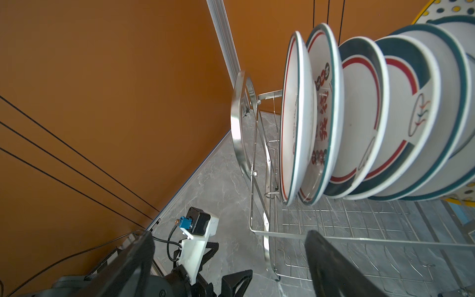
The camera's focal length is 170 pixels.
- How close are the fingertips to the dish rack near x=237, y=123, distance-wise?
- 132 mm
